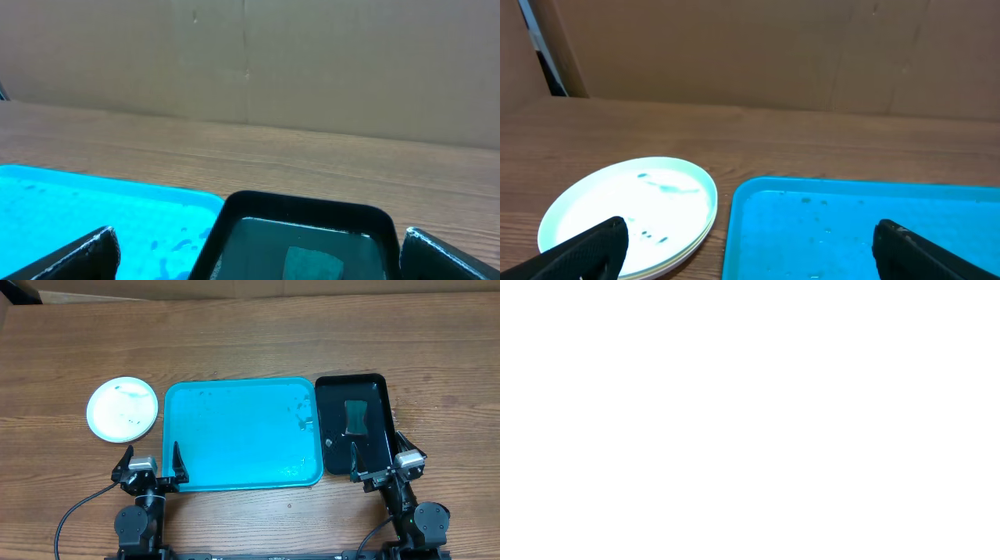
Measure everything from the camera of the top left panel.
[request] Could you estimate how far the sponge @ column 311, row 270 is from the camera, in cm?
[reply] 26.6
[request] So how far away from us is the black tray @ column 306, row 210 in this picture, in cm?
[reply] 35.0
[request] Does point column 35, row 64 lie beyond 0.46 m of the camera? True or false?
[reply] True
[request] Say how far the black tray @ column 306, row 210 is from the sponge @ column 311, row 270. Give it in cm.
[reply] 9.2
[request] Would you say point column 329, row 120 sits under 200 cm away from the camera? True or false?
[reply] True
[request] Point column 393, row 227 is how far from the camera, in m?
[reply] 0.306
